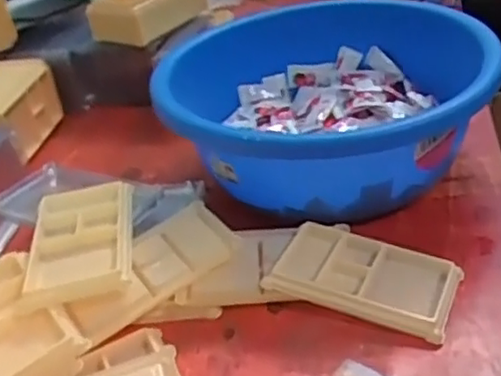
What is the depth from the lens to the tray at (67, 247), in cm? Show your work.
Edge pixels: (130, 185), (17, 313)
Real size parallel to the image plane ≈ 13.5 cm
Size in pixels = √((130 − 17)² + (313 − 185)²) = 171 px
Focal length ≈ 650 px
Distance = focal length × real size / size in pixels = 650 × 13.5 / 171 = 51.3 cm
